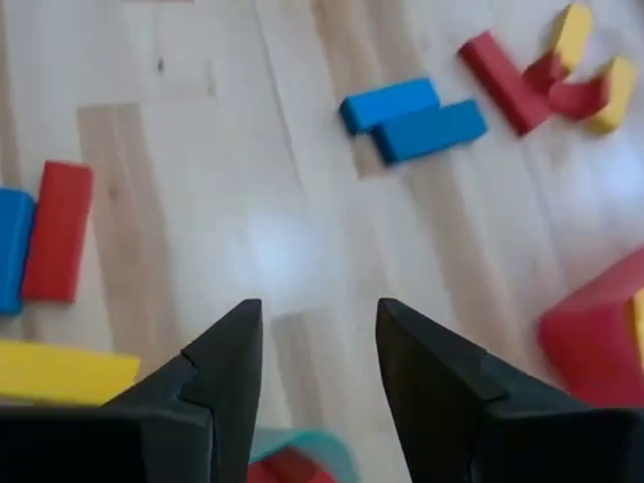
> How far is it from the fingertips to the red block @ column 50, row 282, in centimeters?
17.1
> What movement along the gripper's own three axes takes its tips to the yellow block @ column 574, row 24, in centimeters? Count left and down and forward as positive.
[-25.7, -10.3, 34.0]
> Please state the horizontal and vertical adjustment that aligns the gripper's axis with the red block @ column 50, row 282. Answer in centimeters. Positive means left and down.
[12.7, 4.2]
